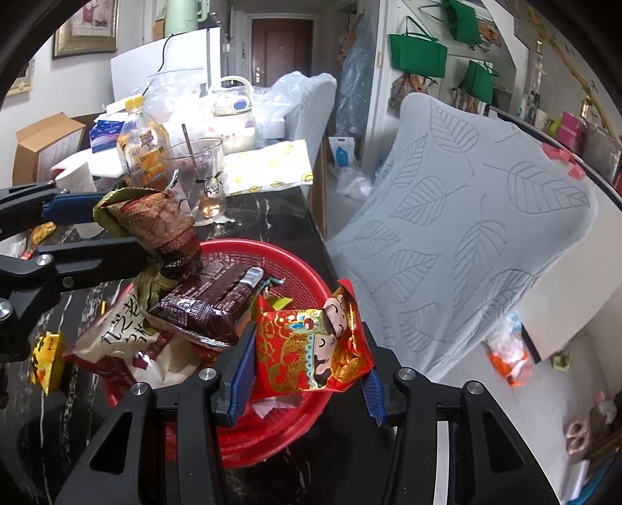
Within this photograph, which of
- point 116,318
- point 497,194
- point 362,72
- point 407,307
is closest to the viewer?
point 116,318

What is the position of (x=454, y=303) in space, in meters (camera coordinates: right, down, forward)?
(0.235, 0.060, 0.323)

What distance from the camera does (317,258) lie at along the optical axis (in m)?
0.280

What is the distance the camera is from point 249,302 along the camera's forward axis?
14.0 centimetres

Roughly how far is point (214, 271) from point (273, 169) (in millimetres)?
262

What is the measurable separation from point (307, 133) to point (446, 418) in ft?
1.897

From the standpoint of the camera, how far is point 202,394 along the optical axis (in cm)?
6.4

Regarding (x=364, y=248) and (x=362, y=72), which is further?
(x=362, y=72)

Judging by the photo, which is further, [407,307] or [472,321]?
[407,307]

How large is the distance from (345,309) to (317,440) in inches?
4.60

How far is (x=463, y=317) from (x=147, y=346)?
1.275 ft

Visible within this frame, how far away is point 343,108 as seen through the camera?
1.753 meters

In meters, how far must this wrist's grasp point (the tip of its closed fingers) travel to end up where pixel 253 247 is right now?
0.097

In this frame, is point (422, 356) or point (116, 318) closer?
point (116, 318)

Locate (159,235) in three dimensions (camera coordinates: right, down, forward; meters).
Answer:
(-0.084, -0.017, 0.119)

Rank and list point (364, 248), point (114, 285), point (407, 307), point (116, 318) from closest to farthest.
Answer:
1. point (116, 318)
2. point (114, 285)
3. point (407, 307)
4. point (364, 248)

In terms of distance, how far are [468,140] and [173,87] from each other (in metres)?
0.711

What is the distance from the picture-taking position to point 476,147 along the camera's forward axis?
0.303 metres

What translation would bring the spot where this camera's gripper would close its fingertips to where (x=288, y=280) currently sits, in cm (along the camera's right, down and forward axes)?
(-1.5, -2.5, 5.6)

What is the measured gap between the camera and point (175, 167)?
239 mm

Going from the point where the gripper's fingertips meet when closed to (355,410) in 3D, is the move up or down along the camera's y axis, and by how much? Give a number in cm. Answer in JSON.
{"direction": "down", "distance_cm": 7.7}

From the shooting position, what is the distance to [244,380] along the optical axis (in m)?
0.080

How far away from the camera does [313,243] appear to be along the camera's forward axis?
0.977ft

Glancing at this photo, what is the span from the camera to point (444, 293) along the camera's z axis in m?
0.340

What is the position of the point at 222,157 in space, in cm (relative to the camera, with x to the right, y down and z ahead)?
(-10.9, -14.0, 27.7)

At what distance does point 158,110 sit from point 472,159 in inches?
29.29

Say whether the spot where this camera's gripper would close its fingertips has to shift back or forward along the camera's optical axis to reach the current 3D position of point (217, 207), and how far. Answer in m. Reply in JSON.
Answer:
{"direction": "forward", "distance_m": 0.177}
